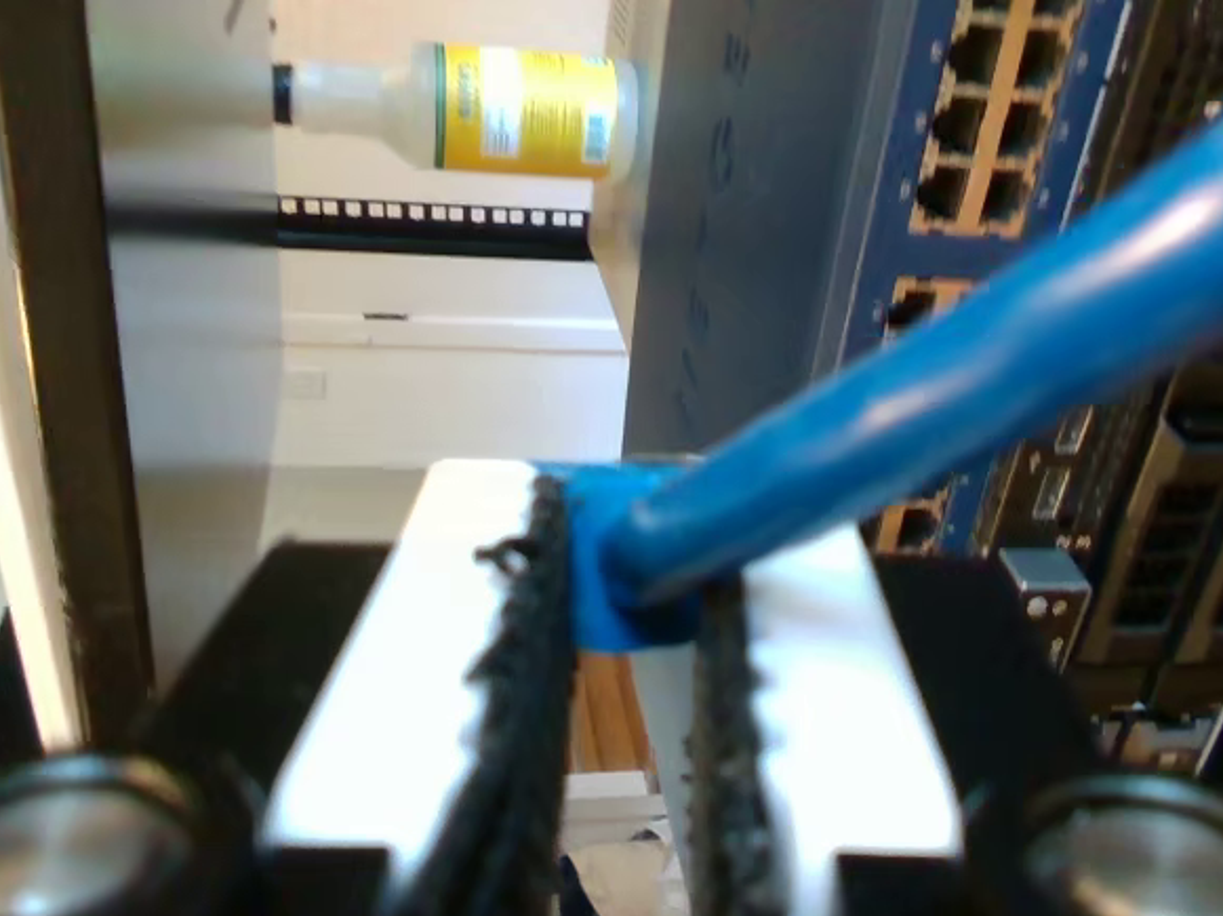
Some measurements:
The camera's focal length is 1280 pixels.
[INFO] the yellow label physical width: 7 cm
